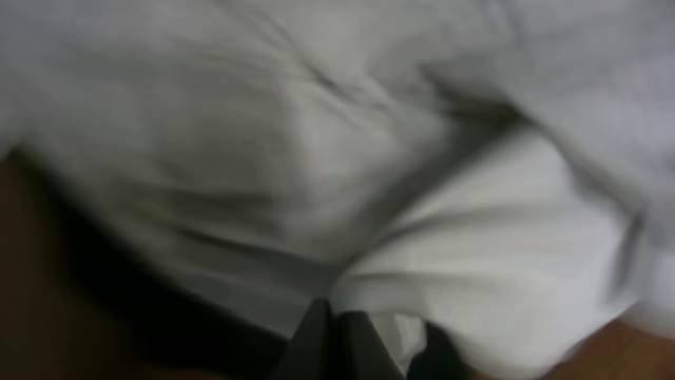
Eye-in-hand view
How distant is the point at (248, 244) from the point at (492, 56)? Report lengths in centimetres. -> 13.7 centimetres
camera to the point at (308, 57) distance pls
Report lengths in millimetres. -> 153 millimetres
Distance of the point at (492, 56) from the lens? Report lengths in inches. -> 5.2 inches
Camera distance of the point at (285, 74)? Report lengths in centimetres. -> 15.6 centimetres
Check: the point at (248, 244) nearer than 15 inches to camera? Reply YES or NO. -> YES
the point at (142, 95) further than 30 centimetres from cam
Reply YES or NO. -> NO
